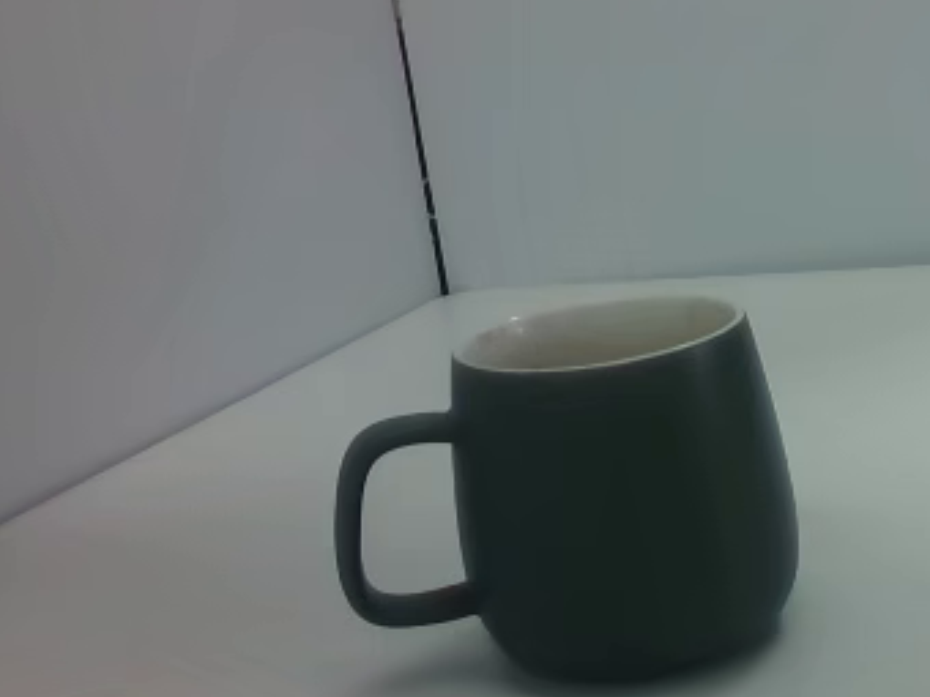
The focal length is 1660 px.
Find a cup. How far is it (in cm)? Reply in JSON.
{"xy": [611, 430], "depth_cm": 41.5}
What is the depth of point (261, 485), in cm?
66.4
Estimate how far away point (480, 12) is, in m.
0.912
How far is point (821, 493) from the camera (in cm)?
56.2
